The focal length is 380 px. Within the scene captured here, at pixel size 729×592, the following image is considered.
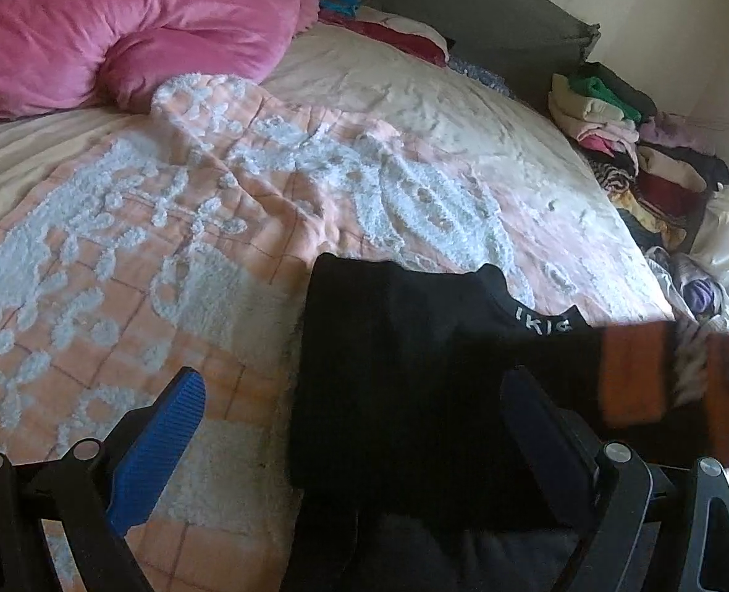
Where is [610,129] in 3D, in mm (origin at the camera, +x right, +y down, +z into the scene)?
(1065, -685, 1266)

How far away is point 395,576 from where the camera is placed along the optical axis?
5.85 inches

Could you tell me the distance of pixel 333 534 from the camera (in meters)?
0.156

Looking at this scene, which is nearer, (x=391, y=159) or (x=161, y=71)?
(x=161, y=71)

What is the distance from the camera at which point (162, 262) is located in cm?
23.8

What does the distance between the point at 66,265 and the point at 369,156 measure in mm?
378

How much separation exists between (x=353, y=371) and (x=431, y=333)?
0.072 meters

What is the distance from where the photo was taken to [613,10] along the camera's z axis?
1.374m

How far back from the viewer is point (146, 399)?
0.581 ft

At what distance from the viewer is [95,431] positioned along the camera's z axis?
15.2 cm

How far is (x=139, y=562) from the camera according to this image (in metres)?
0.118

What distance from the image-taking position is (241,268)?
0.260 metres

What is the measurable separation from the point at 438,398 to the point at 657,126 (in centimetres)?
190.6

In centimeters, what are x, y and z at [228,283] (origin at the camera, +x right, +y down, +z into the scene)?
(-9.2, -0.8, 24.9)

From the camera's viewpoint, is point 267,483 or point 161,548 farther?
point 267,483

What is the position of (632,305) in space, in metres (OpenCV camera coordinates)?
(0.445, 0.023, 0.519)

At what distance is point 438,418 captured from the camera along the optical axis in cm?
21.5

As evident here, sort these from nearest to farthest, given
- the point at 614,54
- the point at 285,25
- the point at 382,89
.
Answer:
1. the point at 285,25
2. the point at 382,89
3. the point at 614,54

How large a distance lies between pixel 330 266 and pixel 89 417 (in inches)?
7.39

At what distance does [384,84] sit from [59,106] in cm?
72.6

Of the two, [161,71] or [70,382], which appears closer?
[70,382]

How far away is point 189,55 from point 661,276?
1.673m

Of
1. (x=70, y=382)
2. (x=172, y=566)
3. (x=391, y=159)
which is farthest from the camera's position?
(x=391, y=159)
